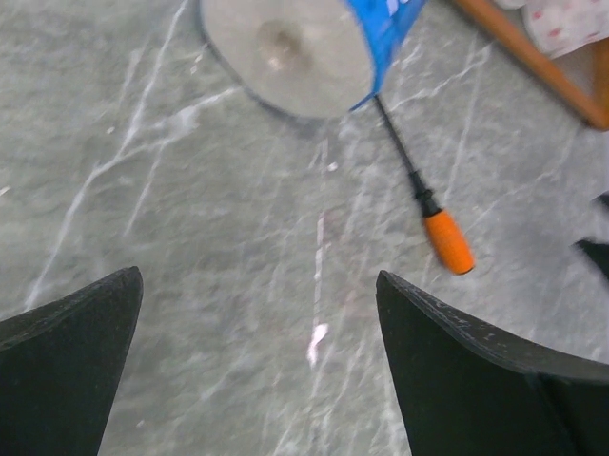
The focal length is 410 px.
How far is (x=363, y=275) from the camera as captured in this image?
33.9 centimetres

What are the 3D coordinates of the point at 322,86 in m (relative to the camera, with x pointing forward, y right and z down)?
(0.241, 0.010, -0.082)

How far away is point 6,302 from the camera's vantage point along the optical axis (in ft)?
0.611

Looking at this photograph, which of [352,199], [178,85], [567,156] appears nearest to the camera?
[178,85]

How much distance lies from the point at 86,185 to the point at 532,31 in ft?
1.725

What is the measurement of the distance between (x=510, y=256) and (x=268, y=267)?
33.5 centimetres

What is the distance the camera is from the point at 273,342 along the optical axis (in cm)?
28.1

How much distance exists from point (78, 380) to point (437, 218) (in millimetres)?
331

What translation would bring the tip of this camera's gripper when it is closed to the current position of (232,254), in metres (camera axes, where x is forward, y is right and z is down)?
(0.116, -0.030, -0.001)

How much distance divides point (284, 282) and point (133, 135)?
0.454 ft

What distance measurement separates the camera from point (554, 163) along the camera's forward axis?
57.8cm

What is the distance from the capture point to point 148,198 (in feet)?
0.762

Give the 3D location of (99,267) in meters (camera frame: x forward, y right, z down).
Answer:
(0.214, -0.111, 0.021)

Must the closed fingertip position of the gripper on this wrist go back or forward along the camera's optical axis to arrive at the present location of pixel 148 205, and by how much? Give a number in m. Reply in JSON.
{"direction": "forward", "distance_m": 0.084}

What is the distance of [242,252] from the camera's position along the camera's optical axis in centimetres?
26.9

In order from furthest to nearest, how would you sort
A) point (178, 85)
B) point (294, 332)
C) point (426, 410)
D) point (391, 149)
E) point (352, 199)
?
point (391, 149)
point (352, 199)
point (294, 332)
point (178, 85)
point (426, 410)

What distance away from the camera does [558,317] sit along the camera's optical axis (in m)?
0.561

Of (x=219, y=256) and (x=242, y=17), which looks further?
(x=219, y=256)

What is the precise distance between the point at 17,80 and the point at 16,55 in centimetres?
1.2

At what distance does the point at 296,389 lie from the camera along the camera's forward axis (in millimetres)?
292

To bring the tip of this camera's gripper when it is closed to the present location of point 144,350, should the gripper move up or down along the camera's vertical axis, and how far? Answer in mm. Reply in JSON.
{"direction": "down", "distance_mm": 51}

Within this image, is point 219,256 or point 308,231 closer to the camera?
point 219,256

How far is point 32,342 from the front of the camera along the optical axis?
79mm

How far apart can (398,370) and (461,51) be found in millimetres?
417

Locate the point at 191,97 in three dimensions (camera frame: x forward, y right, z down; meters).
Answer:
(0.252, -0.071, -0.082)

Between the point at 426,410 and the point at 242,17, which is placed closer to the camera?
the point at 426,410

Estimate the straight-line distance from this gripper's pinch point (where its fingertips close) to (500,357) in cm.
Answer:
8.9
